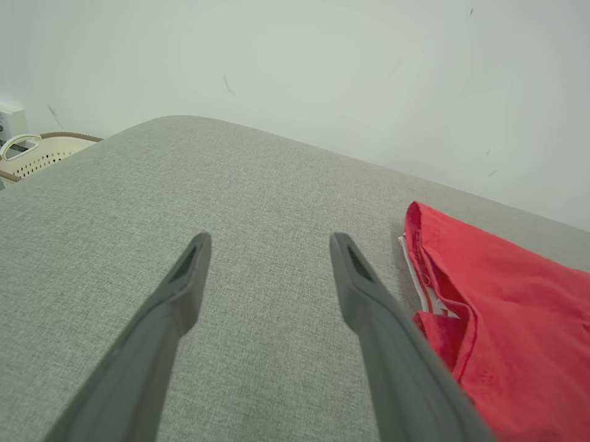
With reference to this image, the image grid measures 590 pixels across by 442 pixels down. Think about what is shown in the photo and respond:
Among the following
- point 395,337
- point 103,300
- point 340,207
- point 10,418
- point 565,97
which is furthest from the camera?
point 565,97

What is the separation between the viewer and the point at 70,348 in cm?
15.3

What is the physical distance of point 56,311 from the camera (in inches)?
6.48

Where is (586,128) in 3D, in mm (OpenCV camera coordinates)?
(520, -165, 557)

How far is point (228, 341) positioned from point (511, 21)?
63.8cm

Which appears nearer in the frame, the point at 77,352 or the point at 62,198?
the point at 77,352

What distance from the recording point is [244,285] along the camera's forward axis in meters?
0.206

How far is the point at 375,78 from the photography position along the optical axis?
1.817 ft

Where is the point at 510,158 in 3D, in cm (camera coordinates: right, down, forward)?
(40.9, -11.9, 60.0)

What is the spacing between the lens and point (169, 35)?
1.799 feet

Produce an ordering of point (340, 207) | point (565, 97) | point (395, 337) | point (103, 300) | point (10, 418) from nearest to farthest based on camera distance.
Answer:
point (395, 337), point (10, 418), point (103, 300), point (340, 207), point (565, 97)

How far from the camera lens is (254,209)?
0.893ft

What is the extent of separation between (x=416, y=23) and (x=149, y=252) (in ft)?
1.824

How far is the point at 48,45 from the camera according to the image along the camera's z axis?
0.575 meters

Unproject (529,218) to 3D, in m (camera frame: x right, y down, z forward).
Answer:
(0.325, -0.004, 0.442)

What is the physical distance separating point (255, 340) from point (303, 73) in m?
0.519

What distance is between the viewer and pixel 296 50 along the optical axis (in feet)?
1.782

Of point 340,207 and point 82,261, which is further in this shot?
point 340,207

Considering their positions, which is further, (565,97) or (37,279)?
(565,97)

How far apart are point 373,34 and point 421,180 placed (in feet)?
0.915

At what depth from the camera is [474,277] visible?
0.810ft

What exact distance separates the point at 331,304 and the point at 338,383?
0.051 metres

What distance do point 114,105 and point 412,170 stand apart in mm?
665
